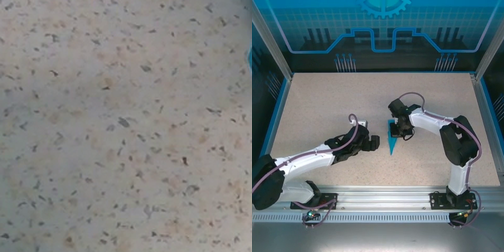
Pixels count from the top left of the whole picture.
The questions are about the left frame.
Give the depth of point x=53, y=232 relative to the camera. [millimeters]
181 mm.
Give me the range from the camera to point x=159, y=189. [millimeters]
195 mm.
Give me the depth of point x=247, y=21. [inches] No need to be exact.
9 in.
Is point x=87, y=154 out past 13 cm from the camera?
Yes.
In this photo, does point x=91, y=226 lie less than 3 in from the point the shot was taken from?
No.
